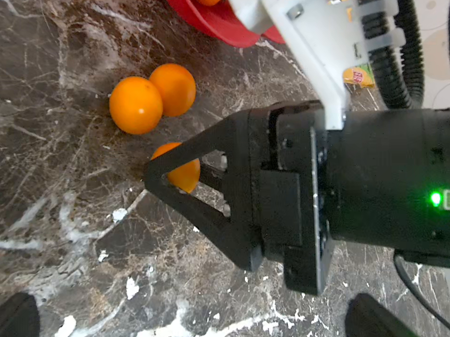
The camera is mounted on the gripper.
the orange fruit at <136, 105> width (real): 3.1 cm
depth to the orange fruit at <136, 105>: 18.2 cm
